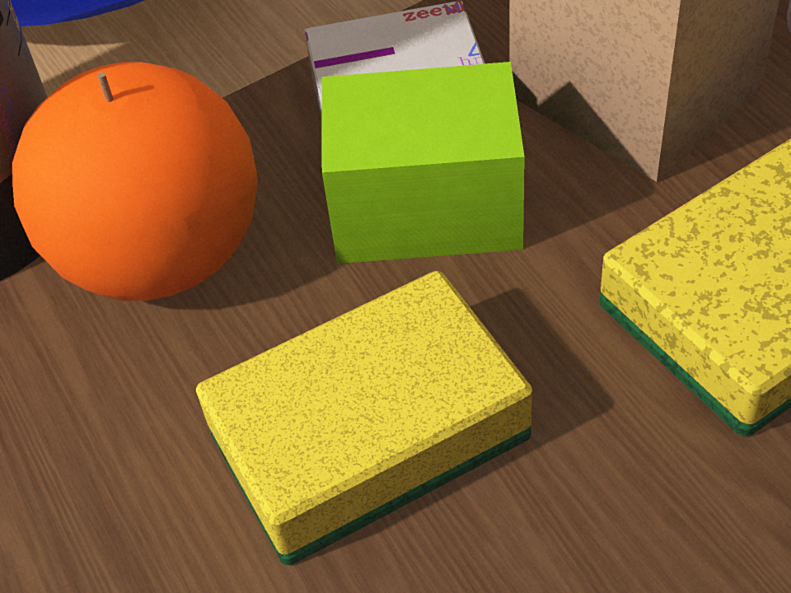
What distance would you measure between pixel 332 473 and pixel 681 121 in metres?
0.184

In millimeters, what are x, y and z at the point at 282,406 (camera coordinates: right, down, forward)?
(-34, 33, 370)

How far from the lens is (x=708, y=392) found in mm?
388

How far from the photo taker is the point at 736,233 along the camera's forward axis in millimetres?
402

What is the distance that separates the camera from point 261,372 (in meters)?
0.378

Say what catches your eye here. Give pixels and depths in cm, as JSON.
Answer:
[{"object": "block", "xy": [423, 162], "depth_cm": 40.4}]

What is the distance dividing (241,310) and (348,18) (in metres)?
0.156

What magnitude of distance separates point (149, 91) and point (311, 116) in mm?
104

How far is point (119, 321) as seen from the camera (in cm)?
43.1

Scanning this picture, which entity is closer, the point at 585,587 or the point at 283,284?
the point at 585,587

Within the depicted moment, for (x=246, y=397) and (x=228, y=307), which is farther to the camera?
(x=228, y=307)

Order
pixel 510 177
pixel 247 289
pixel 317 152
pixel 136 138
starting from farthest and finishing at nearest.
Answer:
pixel 317 152
pixel 247 289
pixel 510 177
pixel 136 138

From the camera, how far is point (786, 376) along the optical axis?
0.369 m

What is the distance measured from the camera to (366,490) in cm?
35.9

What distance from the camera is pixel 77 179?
382 mm

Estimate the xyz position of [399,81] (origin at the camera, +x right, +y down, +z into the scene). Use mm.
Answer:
(1, -74, 429)

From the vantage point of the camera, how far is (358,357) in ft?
1.245

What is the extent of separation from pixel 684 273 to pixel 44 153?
20.3cm
